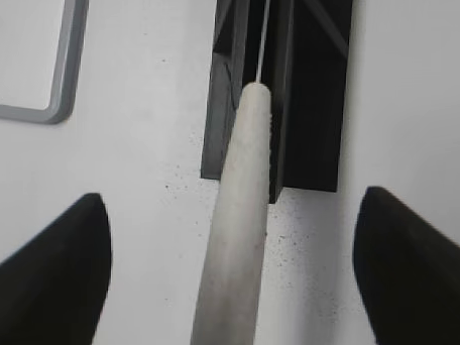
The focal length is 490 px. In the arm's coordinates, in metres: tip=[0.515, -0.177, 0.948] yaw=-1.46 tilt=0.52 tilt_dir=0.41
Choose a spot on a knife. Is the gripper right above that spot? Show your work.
Knife: at (235, 237)
Spot straight below the gripper: (245, 220)
Offset right in the picture ≈ -0.003 m
Offset up in the picture ≈ -0.005 m
Picture right, in the arm's axes = (cos(yaw), sin(yaw)) = (cos(-1.46), sin(-1.46)) = (0.111, -0.994)
Picture up, in the arm's axes = (-sin(yaw), cos(yaw)) = (0.994, 0.111)
Move = offset right × picture right + offset up × picture up = -0.003 × (0.111, -0.994) + (-0.005) × (0.994, 0.111) = (-0.005, 0.002) m
New position = tip + move = (0.515, -0.177) + (-0.005, 0.002) = (0.510, -0.175) m
Distance to move = √((-0.005)² + 0.002²) = 0.005 m
Lined up (within 0.02 m)? 0.005 < 0.02, so yes
